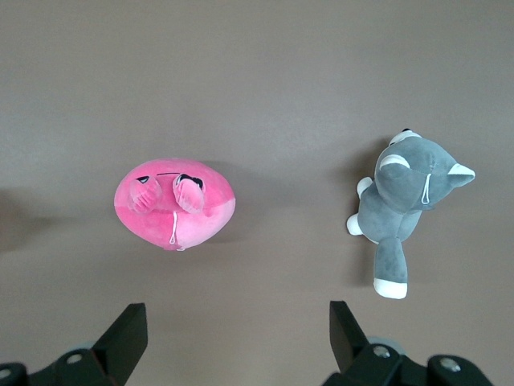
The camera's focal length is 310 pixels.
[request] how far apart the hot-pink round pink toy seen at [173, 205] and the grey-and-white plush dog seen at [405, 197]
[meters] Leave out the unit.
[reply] 0.342
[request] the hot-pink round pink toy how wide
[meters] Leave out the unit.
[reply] 0.166
